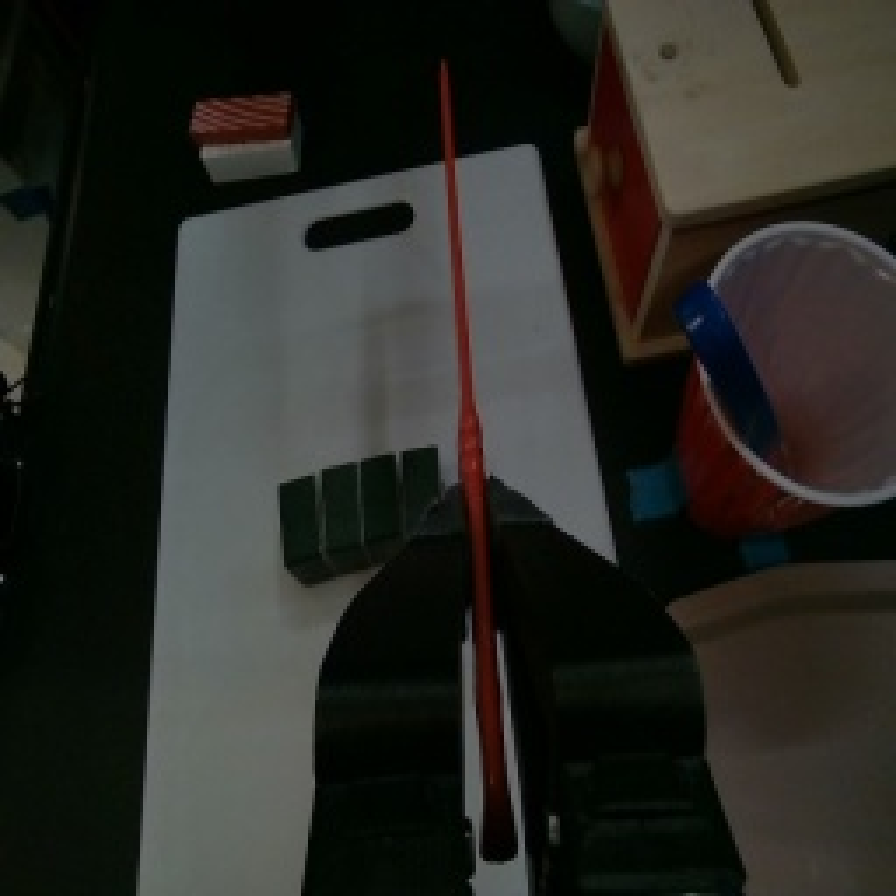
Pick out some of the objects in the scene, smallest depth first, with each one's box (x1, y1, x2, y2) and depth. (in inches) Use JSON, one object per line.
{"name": "blue plastic band", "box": [676, 284, 780, 458], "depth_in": 7.1}
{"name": "red and white cup", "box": [676, 220, 896, 539], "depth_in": 10.3}
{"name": "wooden box", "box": [574, 0, 896, 360], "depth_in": 10.4}
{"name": "dark green block", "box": [402, 448, 441, 539], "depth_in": 11.6}
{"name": "dark green block", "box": [360, 455, 402, 564], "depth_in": 11.7}
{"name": "dark green block", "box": [276, 476, 332, 584], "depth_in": 11.8}
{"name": "dark green block", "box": [322, 462, 368, 574], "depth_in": 11.8}
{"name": "blue tape", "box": [738, 536, 791, 570], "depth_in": 11.9}
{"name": "blue tape", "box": [626, 458, 686, 522], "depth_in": 12.6}
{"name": "white cutting board", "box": [140, 147, 616, 896], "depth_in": 14.6}
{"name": "red and white block", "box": [189, 91, 301, 182], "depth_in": 15.6}

